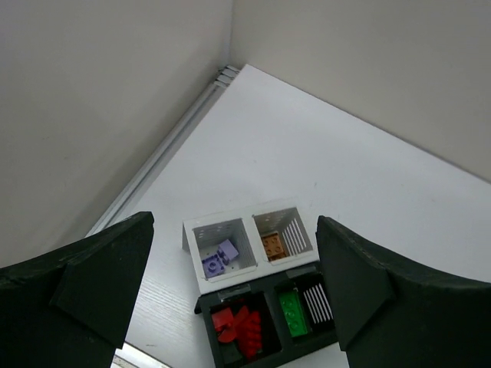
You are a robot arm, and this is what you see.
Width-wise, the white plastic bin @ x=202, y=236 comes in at 10.3 cm.
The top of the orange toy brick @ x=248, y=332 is 7.8 cm above the table.
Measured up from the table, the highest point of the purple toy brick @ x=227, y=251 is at 5.9 cm.
